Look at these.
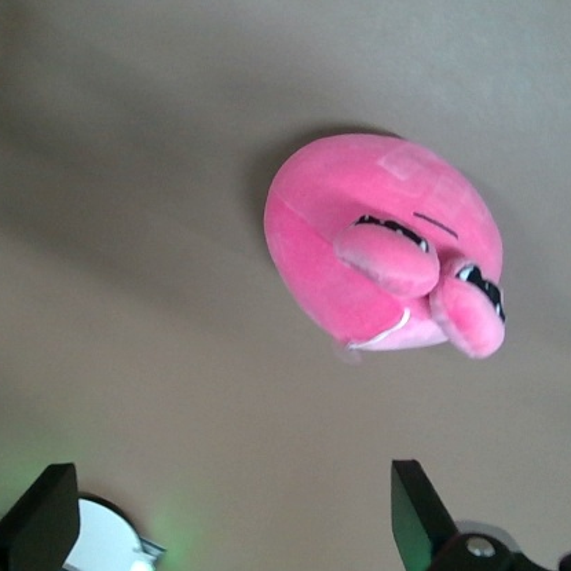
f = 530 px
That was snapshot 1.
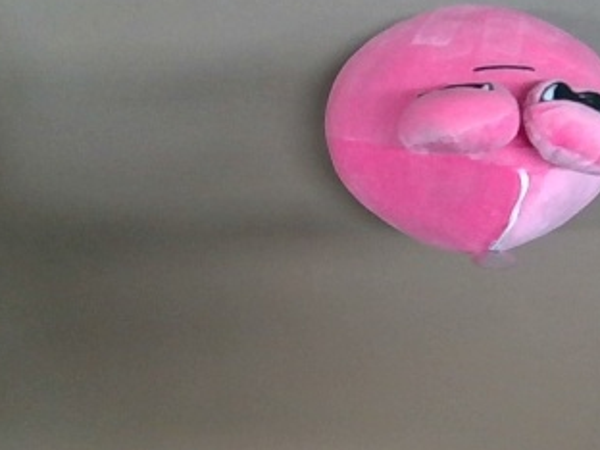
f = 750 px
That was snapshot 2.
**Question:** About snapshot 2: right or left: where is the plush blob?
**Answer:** right

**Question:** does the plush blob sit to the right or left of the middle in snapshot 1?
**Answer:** right

